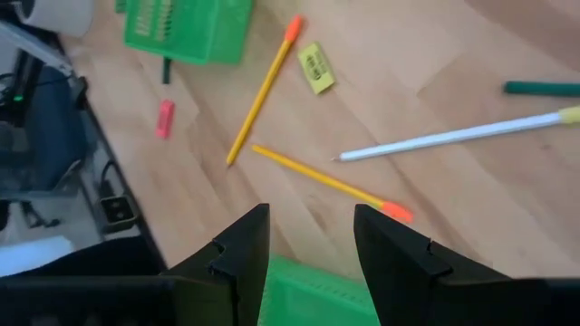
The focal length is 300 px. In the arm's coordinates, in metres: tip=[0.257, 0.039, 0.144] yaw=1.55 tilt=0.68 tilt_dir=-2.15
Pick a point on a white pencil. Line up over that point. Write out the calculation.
White pencil: at (566, 116)
Spot straight below the gripper: (408, 185)
Error right in the image ≈ 0.093 m
Error up in the image ≈ 0.048 m
Image right, in the arm's axes = (cos(yaw), sin(yaw)) = (cos(1.55), sin(1.55)) = (0.021, 1.000)
Image up, in the arm's axes = (-sin(yaw), cos(yaw)) = (-1.000, 0.021)
Move = error right × image right + error up × image up = 0.093 × (0.021, 1.000) + 0.048 × (-1.000, 0.021) = (-0.046, 0.094) m
Target = tip + move = (0.257, 0.039) + (-0.046, 0.094) = (0.211, 0.133) m
Distance to move = √((-0.046)² + 0.094²) = 0.105 m
Lined up before moving (within 0.02 m)? 0.105 ≥ 0.02, so no
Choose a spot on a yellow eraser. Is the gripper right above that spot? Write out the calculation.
Yellow eraser: at (311, 55)
Spot straight below the gripper: (408, 185)
Error right in the image ≈ -0.083 m
Error up in the image ≈ 0.117 m
Image right, in the arm's axes = (cos(yaw), sin(yaw)) = (cos(1.55), sin(1.55)) = (0.021, 1.000)
Image up, in the arm's axes = (-sin(yaw), cos(yaw)) = (-1.000, 0.021)
Move = error right × image right + error up × image up = -0.083 × (0.021, 1.000) + 0.117 × (-1.000, 0.021) = (-0.119, -0.081) m
Target = tip + move = (0.257, 0.039) + (-0.119, -0.081) = (0.138, -0.042) m
Distance to move = √((-0.119)² + (-0.081)²) = 0.144 m
Lined up (within 0.02 m)? 0.144 ≥ 0.02, so no
